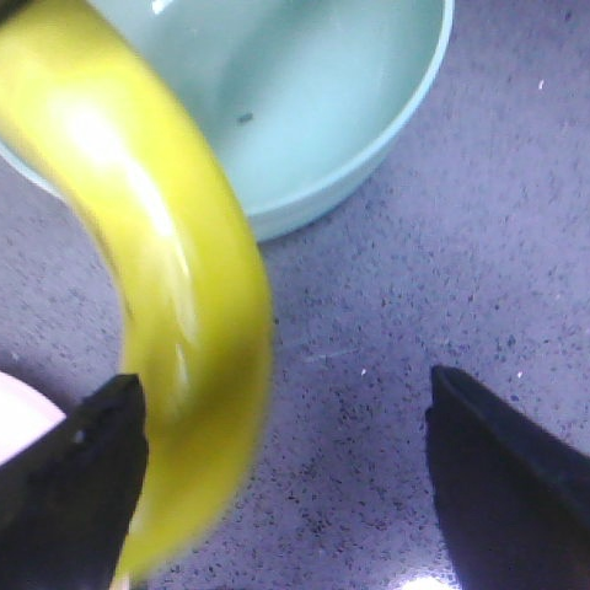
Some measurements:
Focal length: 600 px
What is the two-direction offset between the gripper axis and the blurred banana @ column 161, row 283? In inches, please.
1.0 inches left, 1.0 inches up
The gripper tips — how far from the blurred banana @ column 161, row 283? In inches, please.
around 1.6 inches
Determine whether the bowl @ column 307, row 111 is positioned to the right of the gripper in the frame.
yes
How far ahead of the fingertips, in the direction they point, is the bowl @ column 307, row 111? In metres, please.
around 0.232 metres
